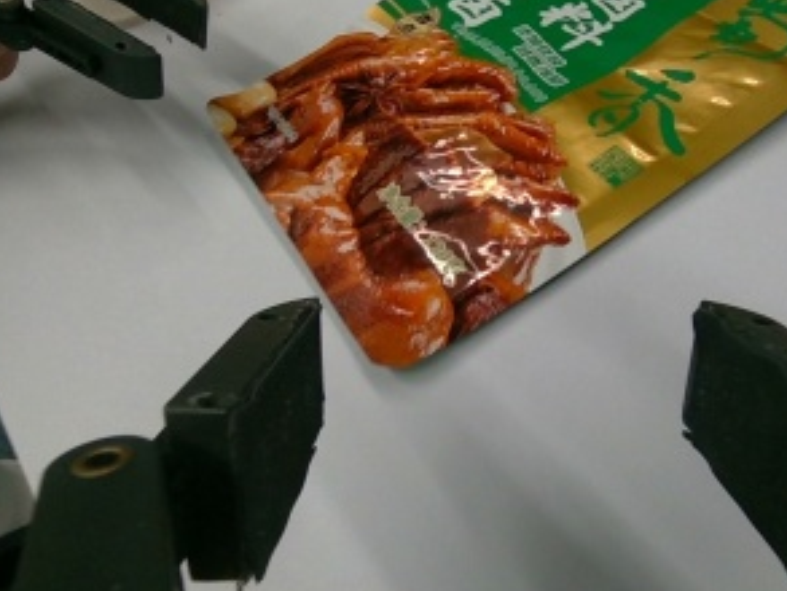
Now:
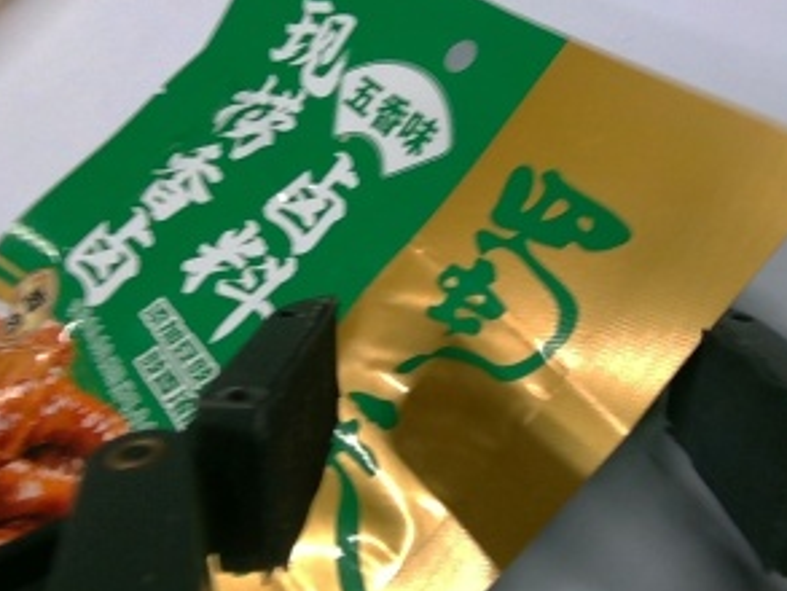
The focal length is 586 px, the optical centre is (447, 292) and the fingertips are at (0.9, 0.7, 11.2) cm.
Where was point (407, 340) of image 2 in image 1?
[698, 48]
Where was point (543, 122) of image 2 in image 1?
out of view
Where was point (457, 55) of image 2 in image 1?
out of view
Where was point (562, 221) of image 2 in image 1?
out of view
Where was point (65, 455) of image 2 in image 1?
[466, 84]
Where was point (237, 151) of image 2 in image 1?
out of view
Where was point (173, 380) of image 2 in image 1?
[538, 61]
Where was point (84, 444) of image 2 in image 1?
[481, 79]
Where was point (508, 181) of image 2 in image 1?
out of view
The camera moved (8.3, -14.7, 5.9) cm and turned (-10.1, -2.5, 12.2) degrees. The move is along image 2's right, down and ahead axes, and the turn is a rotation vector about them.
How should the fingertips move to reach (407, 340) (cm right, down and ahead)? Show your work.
Match in image 1: (698, 48)
Lens distortion: small
Corrected for the turn = (698, 48) rotated by (10.1, 2.5, -12.2) degrees = (681, -149)
Shift in y = -149 - 340 = -489 px
Pixels from centre = -149 - 292 = -441 px
Depth = (focal length * move down - pixels from centre * move ahead) / shift = (586 * (-14.7) - (-441) * 5.9) / (-489) = (-8614.2 - (-2601.9)) / (-489) = -6012.3 / (-489) = 12.3 cm
Right of the camera = (x - centre x) * depth / focal length = (407 - 447) * 12.3 / 586 = -0.8 cm
Down from the camera = (y - centre y) * depth / focal length = (340 - 292) * 12.3 / 586 = 1.0 cm
Offset = (right, down, depth) - fingertips = (-0.8, 1.0, 12.3) - (0.9, 0.7, 11.2) = (-1.7, 0.3, 1.1) cm
Between the fingers? maybe
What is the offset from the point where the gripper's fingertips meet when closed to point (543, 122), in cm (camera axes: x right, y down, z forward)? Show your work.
Match in image 1: out of view, so can't triangulate
Estimated depth ≈ 12.5 cm
Right of the camera = (x - centre x) * depth / focal length = (543 - 447) * 12.5 / 586 = 2.0 cm
Down from the camera = (y - centre y) * depth / focal length = (122 - 292) * 12.5 / 586 = -3.6 cm
Offset = (right, down, depth) - fingertips = (2.0, -3.6, 12.5) - (0.9, 0.7, 11.2) = (1.1, -4.3, 1.3) cm
Between the fingers? no
